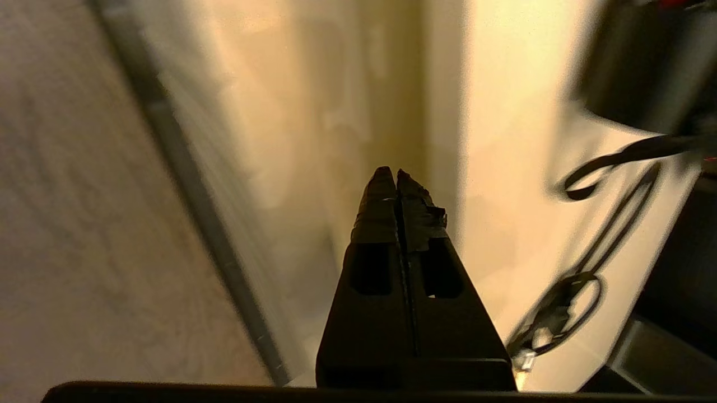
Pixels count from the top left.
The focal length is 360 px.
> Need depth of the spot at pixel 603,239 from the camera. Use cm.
Approximately 22.5 centimetres.
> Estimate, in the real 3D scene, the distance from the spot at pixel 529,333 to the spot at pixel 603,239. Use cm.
About 7.6 centimetres apart.
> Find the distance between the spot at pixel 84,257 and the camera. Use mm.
Around 459 millimetres.
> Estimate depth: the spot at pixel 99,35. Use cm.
Around 37.8 centimetres.
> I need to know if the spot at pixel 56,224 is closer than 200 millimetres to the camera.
no
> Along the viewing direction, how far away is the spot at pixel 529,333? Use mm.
That's 234 millimetres.
